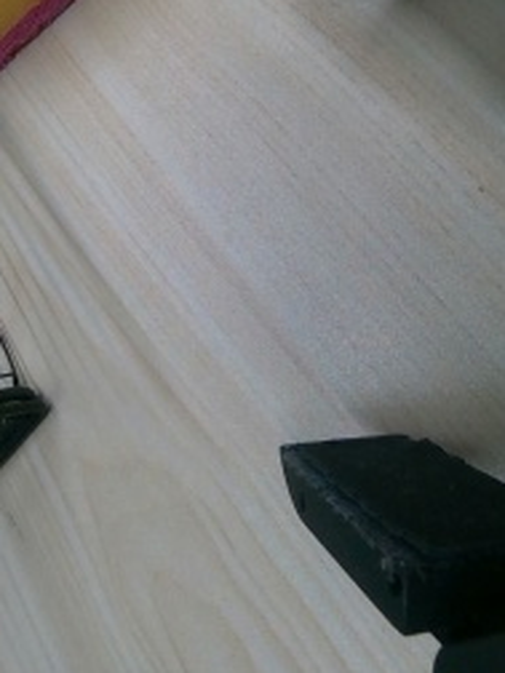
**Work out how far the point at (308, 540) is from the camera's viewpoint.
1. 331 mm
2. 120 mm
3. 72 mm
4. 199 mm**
2. 120 mm

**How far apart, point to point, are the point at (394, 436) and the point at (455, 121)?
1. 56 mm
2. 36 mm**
1. 56 mm

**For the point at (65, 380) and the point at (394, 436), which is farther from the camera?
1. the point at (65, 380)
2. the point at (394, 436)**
1. the point at (65, 380)

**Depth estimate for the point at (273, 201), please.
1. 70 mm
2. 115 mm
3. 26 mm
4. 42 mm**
2. 115 mm

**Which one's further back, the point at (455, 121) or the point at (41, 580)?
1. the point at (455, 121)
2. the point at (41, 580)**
2. the point at (41, 580)

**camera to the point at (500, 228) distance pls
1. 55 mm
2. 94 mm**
2. 94 mm

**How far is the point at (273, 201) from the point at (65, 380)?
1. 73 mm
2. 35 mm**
1. 73 mm

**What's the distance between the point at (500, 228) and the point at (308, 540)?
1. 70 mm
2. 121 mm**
1. 70 mm

